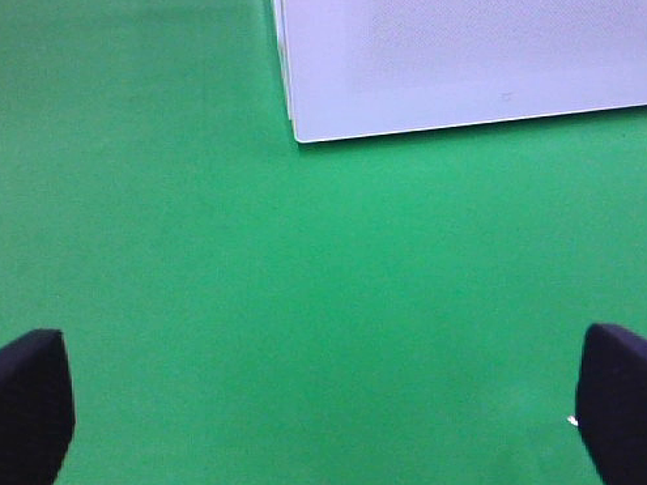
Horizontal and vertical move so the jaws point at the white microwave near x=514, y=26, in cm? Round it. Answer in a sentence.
Before approaching the white microwave near x=514, y=26, the arm must first move 15 centimeters right and 2 centimeters up.

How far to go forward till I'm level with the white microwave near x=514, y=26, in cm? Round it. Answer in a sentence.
Along the tool axis, the white microwave near x=514, y=26 sits beyond the tool tip by 42 centimeters.

